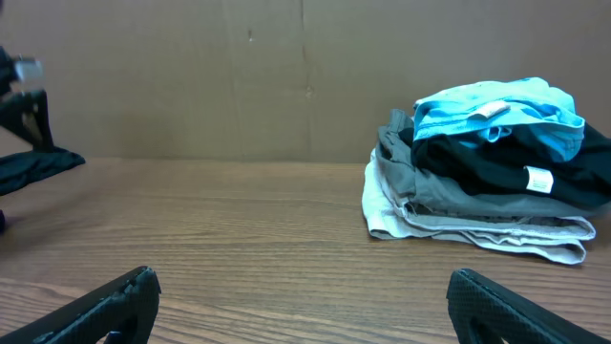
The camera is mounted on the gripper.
Prompt: Work out how far point (448, 76) is from the camera's viewpoint. Tell me briefly.
Response: Approximately 56.9 cm.

Prompt: Let me know how far beyond point (468, 159) point (431, 73) sits along the viewing direction. Answer in a sentence.
Response: The gap is 20.3 cm.

Prompt: farther from camera: point (175, 209) or point (106, 187)? Tell me briefly.
Response: Farther: point (106, 187)

Prompt: What distance is point (363, 40) from the camera at? Tell me briefly.
Response: Roughly 56.2 cm.

Prompt: Let me know the depth of point (183, 86). Tell me briefly.
Response: Approximately 63.8 cm.

